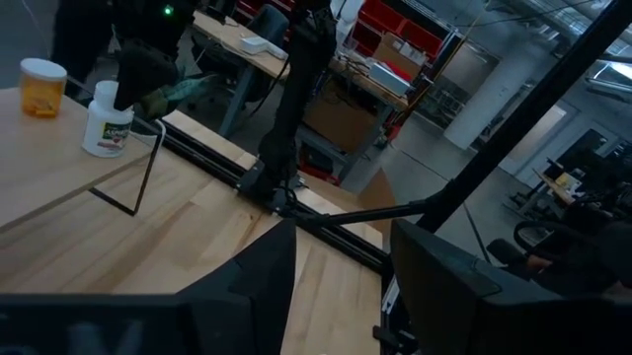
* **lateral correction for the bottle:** 28.5 cm to the left
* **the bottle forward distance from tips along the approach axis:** 31.4 cm
